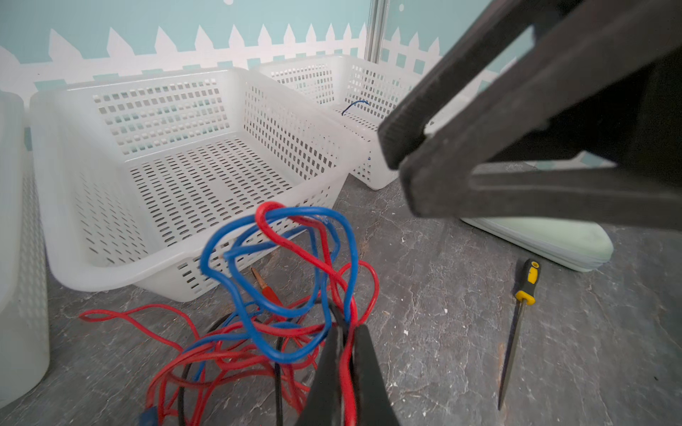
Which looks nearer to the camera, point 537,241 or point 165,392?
point 165,392

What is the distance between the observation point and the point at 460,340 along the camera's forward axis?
0.771 ft

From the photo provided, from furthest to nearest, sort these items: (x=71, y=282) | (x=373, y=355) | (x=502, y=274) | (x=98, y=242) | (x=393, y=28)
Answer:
(x=393, y=28) > (x=502, y=274) > (x=98, y=242) > (x=71, y=282) > (x=373, y=355)

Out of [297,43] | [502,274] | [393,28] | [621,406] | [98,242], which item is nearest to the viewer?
[98,242]

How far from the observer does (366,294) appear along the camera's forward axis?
0.259 meters

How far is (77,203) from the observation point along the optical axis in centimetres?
18.9

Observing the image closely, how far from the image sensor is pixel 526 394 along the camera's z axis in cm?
20.9

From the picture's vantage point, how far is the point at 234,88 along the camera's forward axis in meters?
0.425

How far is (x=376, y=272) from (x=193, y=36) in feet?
1.551

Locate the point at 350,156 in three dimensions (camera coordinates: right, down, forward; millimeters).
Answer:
(5, -55, 287)

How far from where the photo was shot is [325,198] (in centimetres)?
27.5

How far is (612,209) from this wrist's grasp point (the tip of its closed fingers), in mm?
90

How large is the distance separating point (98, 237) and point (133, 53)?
33.5 cm

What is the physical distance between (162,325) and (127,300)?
0.049 metres

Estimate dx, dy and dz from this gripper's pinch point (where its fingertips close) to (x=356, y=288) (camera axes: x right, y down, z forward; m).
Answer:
(0.013, 0.035, 0.168)

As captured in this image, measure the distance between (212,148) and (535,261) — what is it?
1.665 feet

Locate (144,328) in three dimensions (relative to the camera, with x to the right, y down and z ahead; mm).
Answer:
(-180, 103, 213)

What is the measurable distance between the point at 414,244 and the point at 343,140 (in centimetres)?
15.6

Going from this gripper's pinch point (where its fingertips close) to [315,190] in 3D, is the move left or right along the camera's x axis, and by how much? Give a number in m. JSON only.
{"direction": "left", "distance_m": 0.026}

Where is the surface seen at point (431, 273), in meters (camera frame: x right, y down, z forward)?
(0.103, 0.077, 0.287)

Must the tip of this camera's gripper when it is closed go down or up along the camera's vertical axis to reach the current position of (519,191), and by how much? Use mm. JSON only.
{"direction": "up", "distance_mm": 54}

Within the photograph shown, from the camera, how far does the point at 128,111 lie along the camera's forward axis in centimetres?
34.7

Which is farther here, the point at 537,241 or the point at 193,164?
the point at 193,164

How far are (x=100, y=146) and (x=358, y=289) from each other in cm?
39.7

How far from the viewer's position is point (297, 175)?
14.46 inches

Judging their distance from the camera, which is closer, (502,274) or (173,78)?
(502,274)

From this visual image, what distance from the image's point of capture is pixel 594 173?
0.205 ft
